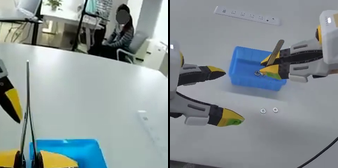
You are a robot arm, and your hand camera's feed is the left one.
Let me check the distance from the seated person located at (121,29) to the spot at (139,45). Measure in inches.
Taking depth into account, the seated person located at (121,29) and the spot at (139,45) are 13.7 inches apart.
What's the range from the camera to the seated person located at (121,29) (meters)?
The camera is separated from the seated person located at (121,29) by 2.171 meters.
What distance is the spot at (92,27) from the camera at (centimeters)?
From where the picture was taken, the spot at (92,27) is about 227.7 centimeters away.
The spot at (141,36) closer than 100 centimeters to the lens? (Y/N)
N
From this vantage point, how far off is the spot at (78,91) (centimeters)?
The distance between the lens and the spot at (78,91) is 49.4 centimeters.
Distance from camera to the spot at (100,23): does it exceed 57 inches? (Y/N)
Y
